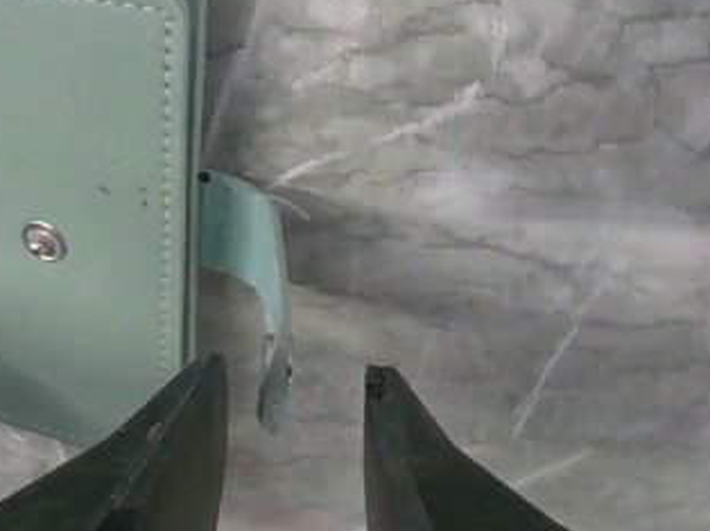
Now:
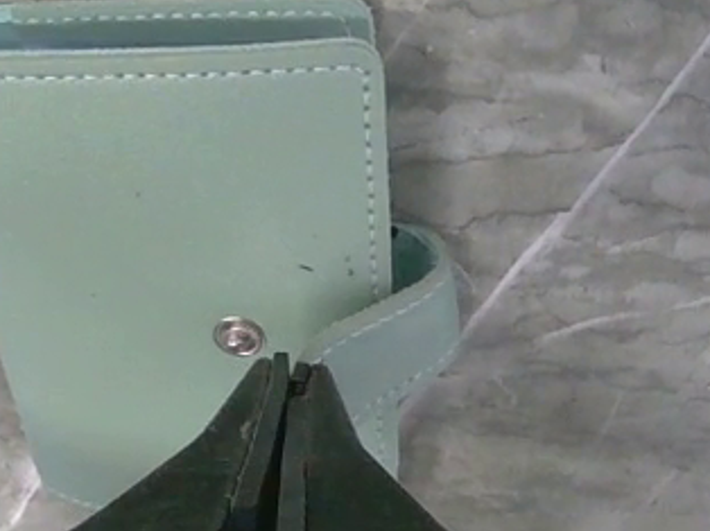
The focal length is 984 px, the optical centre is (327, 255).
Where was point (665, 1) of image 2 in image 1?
out of view
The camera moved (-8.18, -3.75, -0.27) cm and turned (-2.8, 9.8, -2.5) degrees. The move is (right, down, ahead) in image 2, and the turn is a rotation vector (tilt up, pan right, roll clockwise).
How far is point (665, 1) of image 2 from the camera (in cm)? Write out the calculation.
Match in image 1: out of view, so can't triangulate
Estimated depth ≈ 14.3 cm
